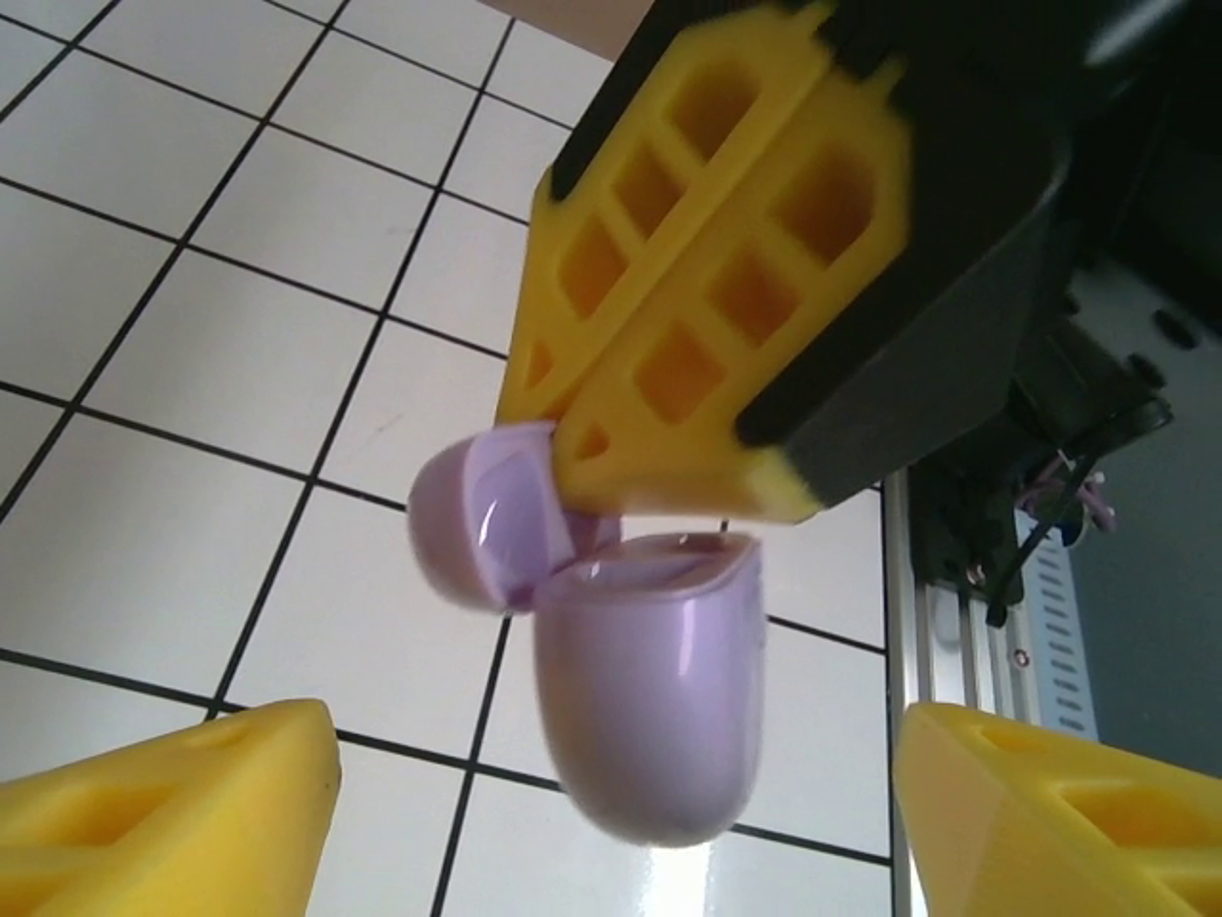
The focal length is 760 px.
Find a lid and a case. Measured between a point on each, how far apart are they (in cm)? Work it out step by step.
Lid: at (487, 541), depth ≈ 7.8 cm
Case: at (640, 698), depth ≈ 6.8 cm
Offset across the image ≈ 2.0 cm
Depth offset = 7.8 - 6.8 = 1.0 cm
Straight-line distance = √(offset across the image² + depth offset²) = √(2.0² + 1.0²) = 2.2 cm
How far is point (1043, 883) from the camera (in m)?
0.062
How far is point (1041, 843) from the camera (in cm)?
6.2
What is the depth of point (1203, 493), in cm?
55.1
